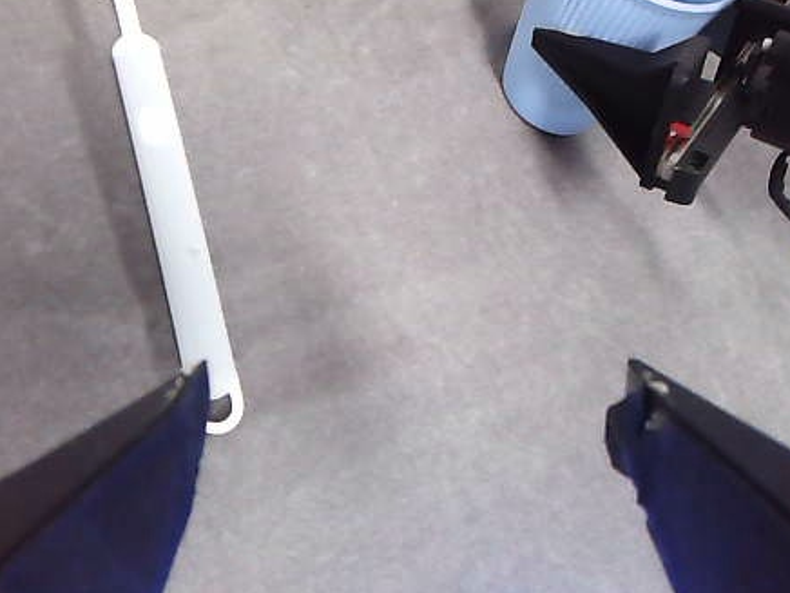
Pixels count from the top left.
Left or right of the gripper: the handle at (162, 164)? Left.
What advance is still needed to bring the fingertips level with the handle, in inches? 8 inches.
